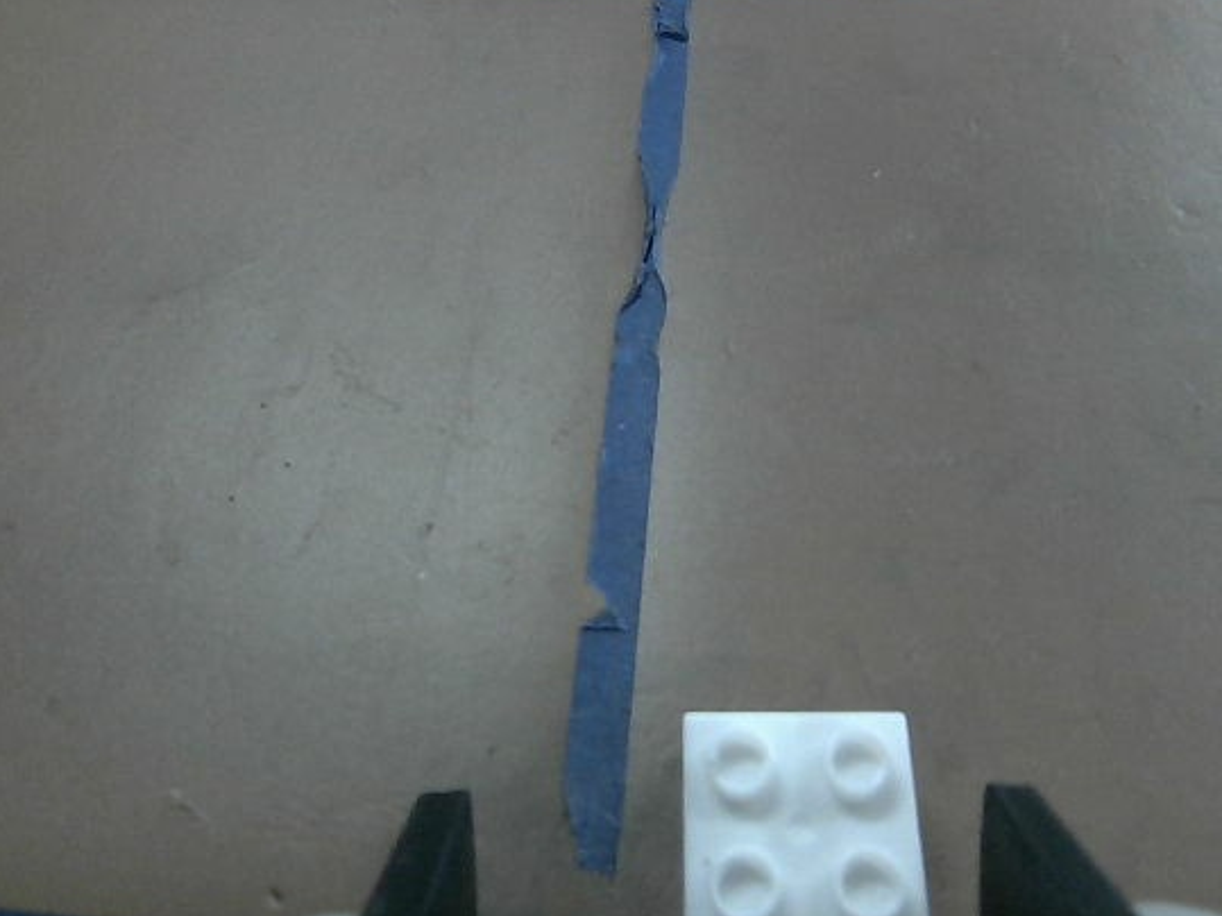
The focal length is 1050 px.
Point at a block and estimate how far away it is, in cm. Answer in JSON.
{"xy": [805, 851], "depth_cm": 14.2}
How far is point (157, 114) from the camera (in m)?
0.256
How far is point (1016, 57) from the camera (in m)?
0.253
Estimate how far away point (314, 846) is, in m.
0.164
